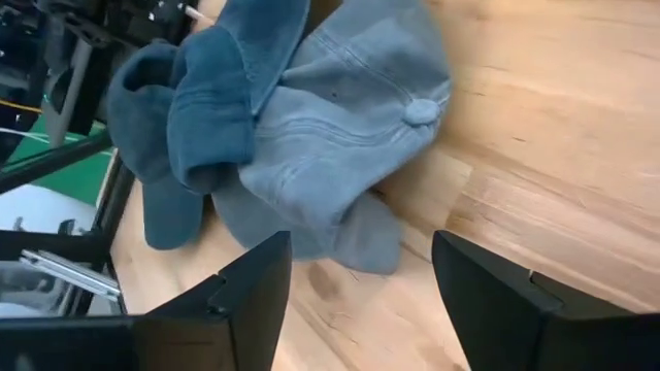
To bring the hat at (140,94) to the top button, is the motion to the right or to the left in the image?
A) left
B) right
B
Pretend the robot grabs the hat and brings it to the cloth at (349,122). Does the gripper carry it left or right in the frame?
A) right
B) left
A
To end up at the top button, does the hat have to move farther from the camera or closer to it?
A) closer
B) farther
A
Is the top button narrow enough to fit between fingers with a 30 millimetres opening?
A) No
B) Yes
B
